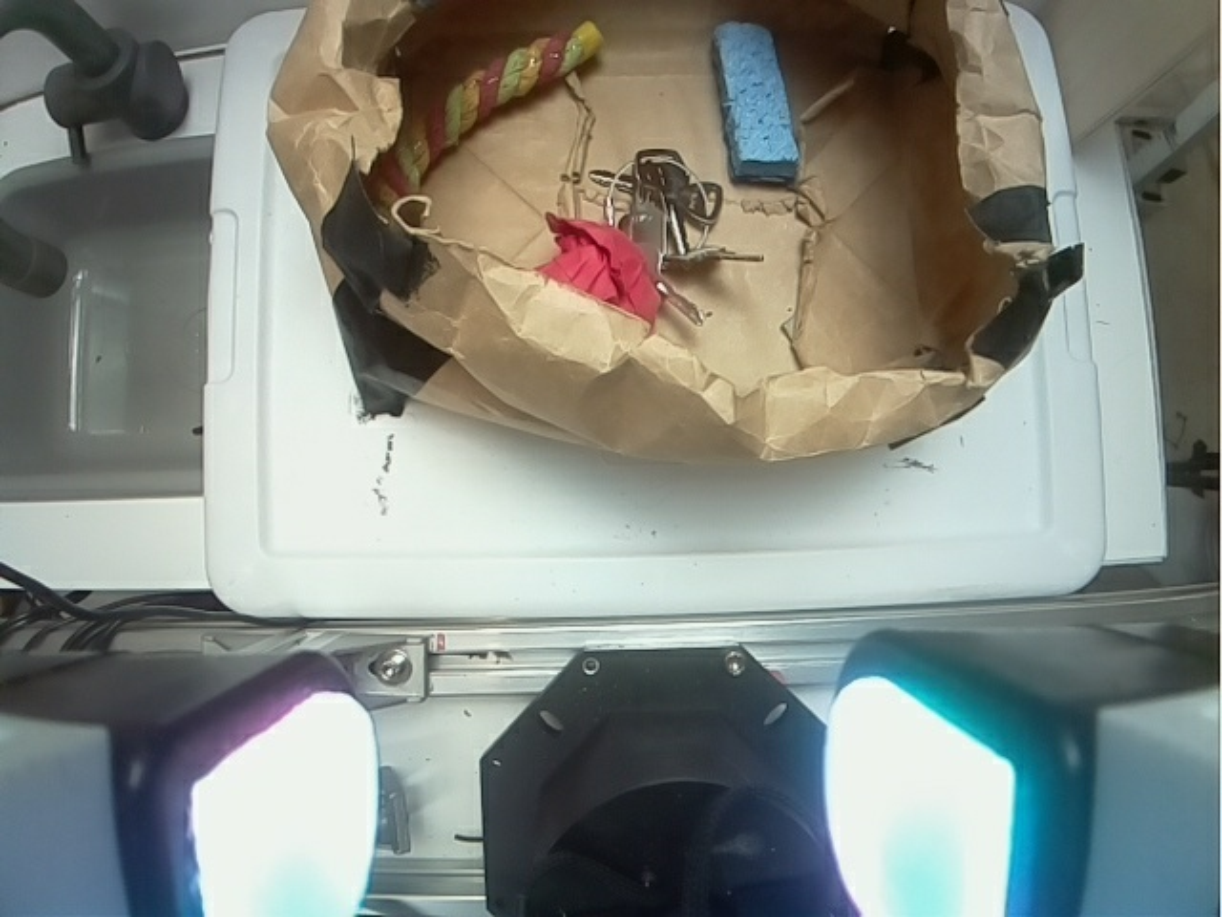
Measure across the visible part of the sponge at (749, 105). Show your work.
Real span ≈ 3.0 cm
Edge pixels: (721, 110), (789, 99)
Span in pixels = √((789 − 721)² + (110 − 99)²) = 69 px
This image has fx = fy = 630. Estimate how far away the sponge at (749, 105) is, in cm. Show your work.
Distance from the camera = focal length × real span / span in pixels = 630 × 3.0 / 69 = 27.4 cm
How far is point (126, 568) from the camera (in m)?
0.288
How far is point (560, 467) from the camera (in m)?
0.285
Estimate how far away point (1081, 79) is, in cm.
27.7
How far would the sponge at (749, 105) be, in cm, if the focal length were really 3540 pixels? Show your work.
Distance from the camera = focal length × real span / span in pixels = 3540 × 3.0 / 69 = 153.9 cm
